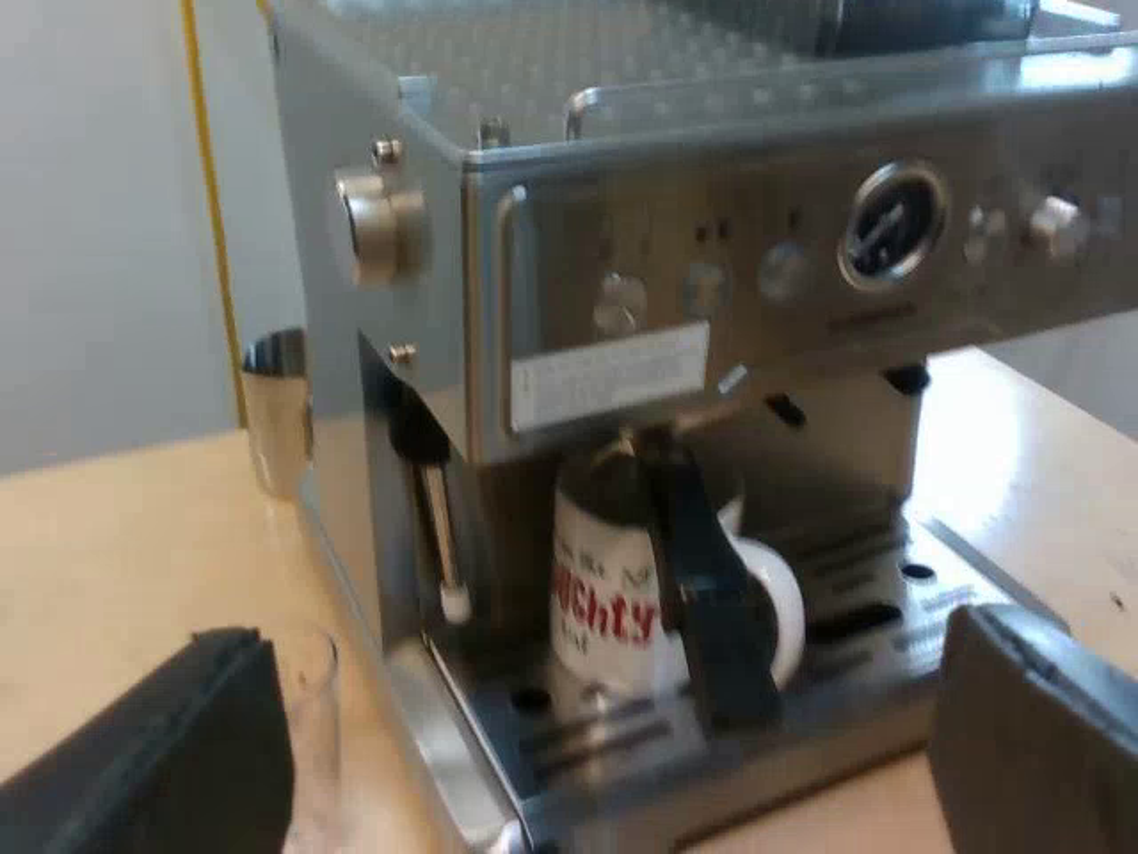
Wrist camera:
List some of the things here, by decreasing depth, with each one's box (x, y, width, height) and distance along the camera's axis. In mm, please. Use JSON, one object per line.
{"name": "white mug", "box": [551, 457, 254, 239], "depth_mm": 460}
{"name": "clear glass", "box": [263, 623, 78, 231], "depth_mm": 431}
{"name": "black portafilter", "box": [635, 434, 146, 299], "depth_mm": 321}
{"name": "silver espresso machine", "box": [270, 0, 868, 852], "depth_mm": 296}

